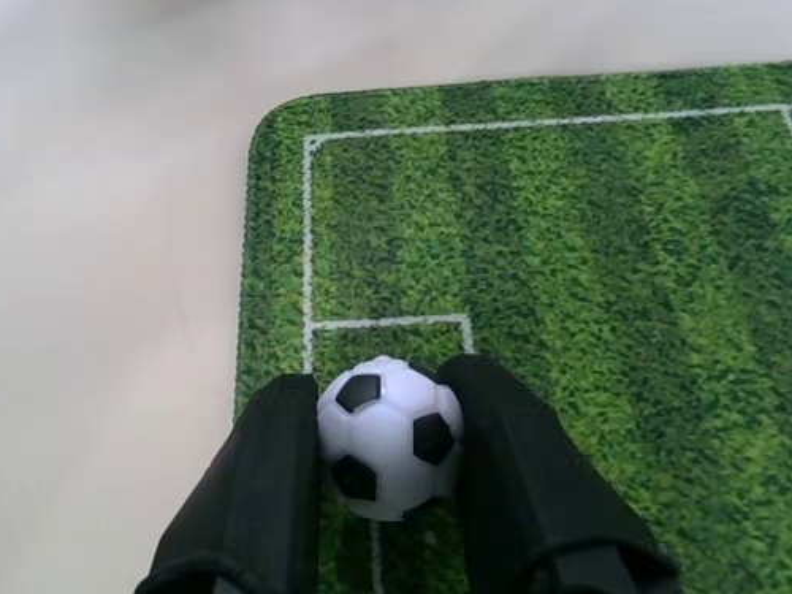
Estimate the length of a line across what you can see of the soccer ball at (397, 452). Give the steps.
Real span: about 2.1 cm
Edges: (368, 362), (416, 507)
Apparent span = sqrt((416 - 368)^2 + (507 - 362)^2) = 153 px
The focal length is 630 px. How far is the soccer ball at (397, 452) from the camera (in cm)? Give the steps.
Depth = focal length * real span / apparent span = 630 * 2.1 / 153 = 8.6 cm
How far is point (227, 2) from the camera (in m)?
0.172
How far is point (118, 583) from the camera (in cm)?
10.4
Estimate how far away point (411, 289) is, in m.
0.123
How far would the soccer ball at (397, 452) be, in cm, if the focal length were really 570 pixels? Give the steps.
Depth = focal length * real span / apparent span = 570 * 2.1 / 153 = 7.8 cm
